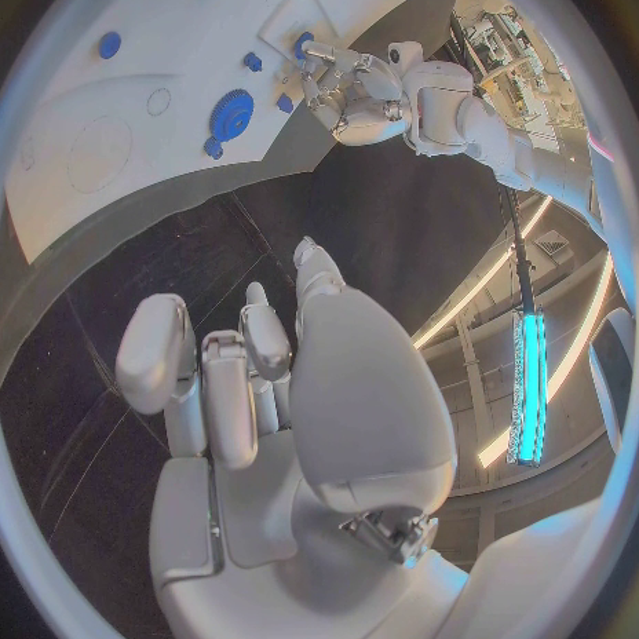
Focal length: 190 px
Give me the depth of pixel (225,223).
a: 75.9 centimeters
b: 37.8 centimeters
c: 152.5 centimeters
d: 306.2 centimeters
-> a
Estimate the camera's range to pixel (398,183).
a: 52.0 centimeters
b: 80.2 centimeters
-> b
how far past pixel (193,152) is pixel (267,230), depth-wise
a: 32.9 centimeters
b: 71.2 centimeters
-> b
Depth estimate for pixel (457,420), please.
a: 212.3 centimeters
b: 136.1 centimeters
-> a
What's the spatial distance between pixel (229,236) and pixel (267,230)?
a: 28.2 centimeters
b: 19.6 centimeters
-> b
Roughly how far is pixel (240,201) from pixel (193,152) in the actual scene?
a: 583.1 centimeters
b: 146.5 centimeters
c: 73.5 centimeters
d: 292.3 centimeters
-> c
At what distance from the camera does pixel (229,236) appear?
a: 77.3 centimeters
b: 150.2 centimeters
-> a
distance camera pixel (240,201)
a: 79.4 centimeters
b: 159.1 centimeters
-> a
